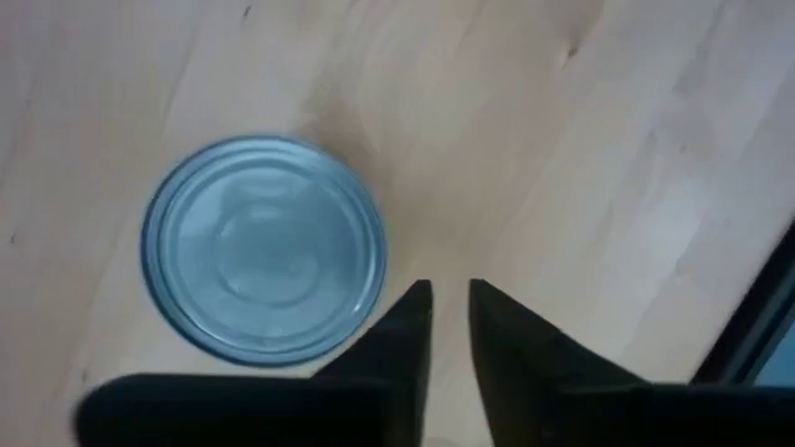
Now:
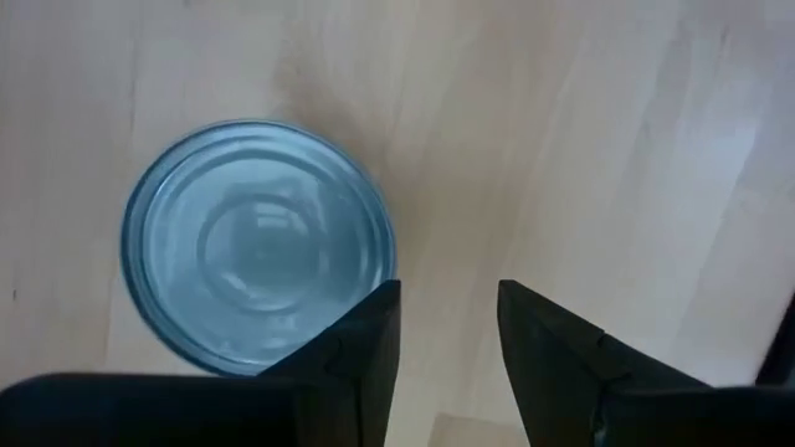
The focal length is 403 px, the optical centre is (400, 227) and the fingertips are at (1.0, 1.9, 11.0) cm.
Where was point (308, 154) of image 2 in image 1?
[322, 172]
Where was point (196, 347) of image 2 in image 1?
[192, 325]
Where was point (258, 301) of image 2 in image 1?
[255, 295]
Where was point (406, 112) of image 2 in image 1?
[416, 151]
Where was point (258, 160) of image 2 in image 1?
[276, 170]
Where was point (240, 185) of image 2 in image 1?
[255, 190]
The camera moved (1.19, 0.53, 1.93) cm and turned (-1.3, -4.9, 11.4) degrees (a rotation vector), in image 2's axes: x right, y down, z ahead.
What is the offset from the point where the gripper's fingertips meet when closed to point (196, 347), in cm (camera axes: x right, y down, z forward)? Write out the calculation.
In image 1: (192, 325)
Lens distortion: small
With the camera's turn undone = (192, 325) rotated by (1.3, 4.9, -11.4) degrees = (256, 346)
Shift in x = 256 - 196 = 60 px
Pixels from centre = 256 - 400 = -144 px
Depth = (focal length · move right - pixels from centre · move ahead) / shift = (403 · 1.19 - (-144) · 1.93) / 60 = (479.57 - (-277.92)) / 60 = 757.49 / 60 = 12.6 cm
Right of the camera = (x - centre x) · depth / focal length = (196 - 400) · 12.6 / 403 = -6.4 cm
Down from the camera = (y - centre y) · depth / focal length = (347 - 227) · 12.6 / 403 = 3.8 cm
Offset = (right, down, depth) - fingertips = (-6.4, 3.8, 12.6) - (1.0, 1.9, 11.0) = (-7.4, 1.9, 1.6) cm
If I closed now, would that point be between the fingertips? no
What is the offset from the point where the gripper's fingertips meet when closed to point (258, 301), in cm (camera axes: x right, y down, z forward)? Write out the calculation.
In image 1: (255, 295)
Lens distortion: small
With the camera's turn undone = (255, 295) rotated by (1.3, 4.9, -11.4) degrees = (308, 307)
Shift in x = 308 - 258 = 50 px
Pixels from centre = 308 - 400 = -92 px
Depth = (focal length · move right - pixels from centre · move ahead) / shift = (403 · 1.19 - (-92) · 1.93) / 50 = (479.57 - (-177.56)) / 50 = 657.13 / 50 = 13.1 cm
Right of the camera = (x - centre x) · depth / focal length = (258 - 400) · 13.1 / 403 = -4.6 cm
Down from the camera = (y - centre y) · depth / focal length = (301 - 227) · 13.1 / 403 = 2.4 cm
Offset = (right, down, depth) - fingertips = (-4.6, 2.4, 13.1) - (1.0, 1.9, 11.0) = (-5.6, 0.5, 2.1) cm
If I closed now, would that point be between the fingertips? no
